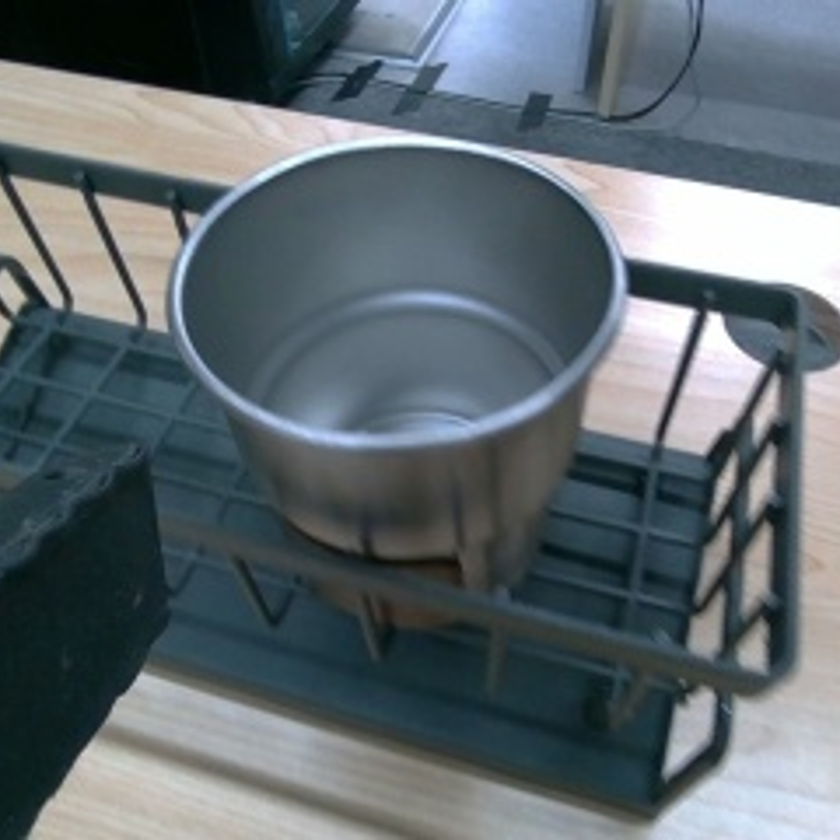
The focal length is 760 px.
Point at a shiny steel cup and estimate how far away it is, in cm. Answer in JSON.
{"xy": [400, 358], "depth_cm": 18.4}
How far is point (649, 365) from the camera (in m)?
0.29
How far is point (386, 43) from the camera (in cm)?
169.7
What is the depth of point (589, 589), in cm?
20.4
